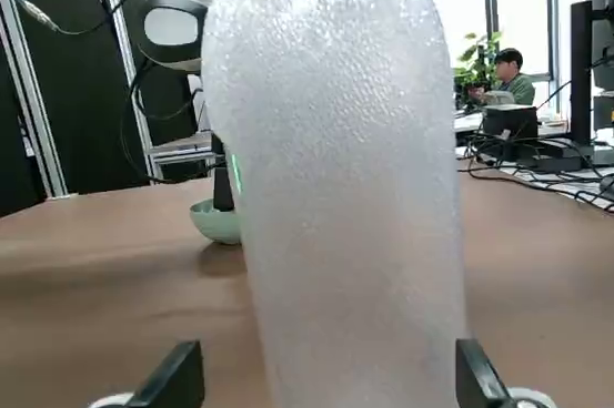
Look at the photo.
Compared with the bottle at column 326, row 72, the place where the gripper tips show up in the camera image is lower.
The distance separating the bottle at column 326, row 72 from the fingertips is 0.095 m.
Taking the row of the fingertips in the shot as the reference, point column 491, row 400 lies below it.
